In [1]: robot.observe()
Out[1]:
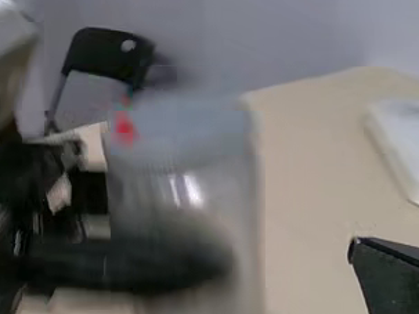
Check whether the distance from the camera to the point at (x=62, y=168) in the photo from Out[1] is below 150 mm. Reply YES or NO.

NO

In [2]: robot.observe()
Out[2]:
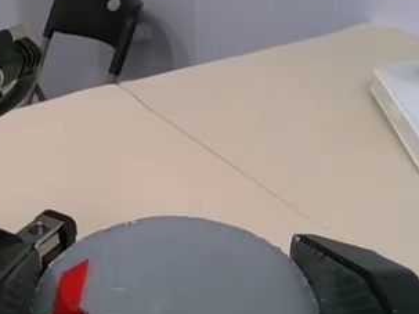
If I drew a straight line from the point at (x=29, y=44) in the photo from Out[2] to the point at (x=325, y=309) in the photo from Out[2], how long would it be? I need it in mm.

About 104 mm

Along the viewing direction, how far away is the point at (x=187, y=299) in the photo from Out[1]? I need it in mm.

About 169 mm

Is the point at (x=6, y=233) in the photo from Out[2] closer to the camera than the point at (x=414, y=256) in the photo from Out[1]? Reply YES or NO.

NO

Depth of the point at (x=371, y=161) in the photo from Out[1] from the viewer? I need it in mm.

About 575 mm

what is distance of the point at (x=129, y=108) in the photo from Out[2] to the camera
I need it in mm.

About 599 mm

